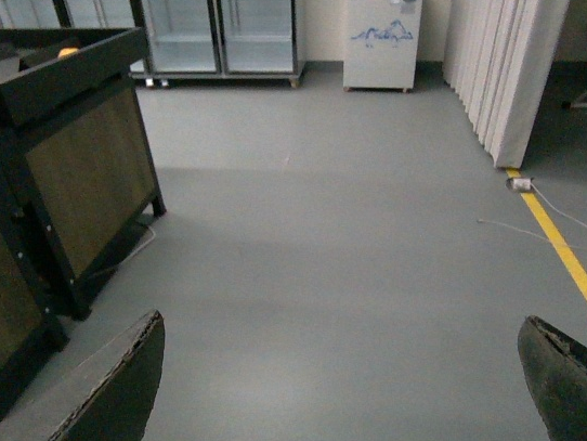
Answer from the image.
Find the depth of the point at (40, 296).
The camera is separated from the point at (40, 296) by 43.9 inches.
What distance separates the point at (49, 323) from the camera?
Looking through the camera, the point at (49, 323) is about 44.5 inches away.
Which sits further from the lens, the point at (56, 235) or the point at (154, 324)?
Between the point at (154, 324) and the point at (56, 235), the object deeper in the scene is the point at (56, 235).
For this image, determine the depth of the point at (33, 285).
The image puts the point at (33, 285) at a depth of 42.9 inches.
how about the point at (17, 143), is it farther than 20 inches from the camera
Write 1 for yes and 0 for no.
1
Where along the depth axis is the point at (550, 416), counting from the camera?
Measured from the camera, the point at (550, 416) is 3.4 inches away.
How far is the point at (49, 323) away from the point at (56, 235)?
The point at (56, 235) lies at a distance from the point at (49, 323) of about 9.1 inches.
